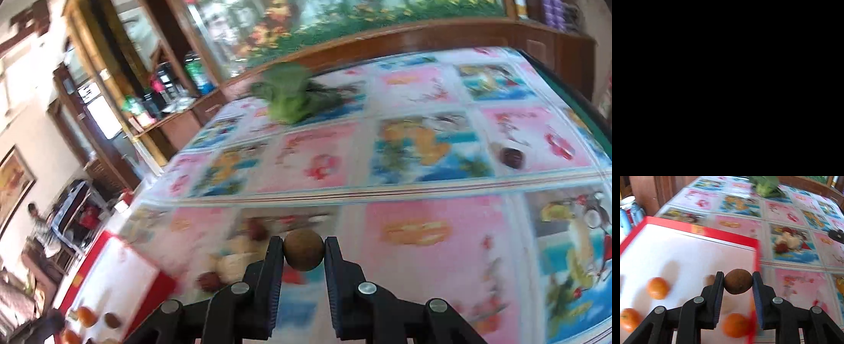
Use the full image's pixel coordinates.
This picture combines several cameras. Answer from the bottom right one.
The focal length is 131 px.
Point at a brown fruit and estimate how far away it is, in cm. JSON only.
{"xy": [737, 282], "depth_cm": 10.3}
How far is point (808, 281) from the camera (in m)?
0.212
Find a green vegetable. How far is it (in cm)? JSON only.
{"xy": [765, 184], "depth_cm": 43.1}
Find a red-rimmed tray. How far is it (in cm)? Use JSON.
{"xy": [704, 229], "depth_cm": 24.2}
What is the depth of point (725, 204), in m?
0.383
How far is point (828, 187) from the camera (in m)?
1.113
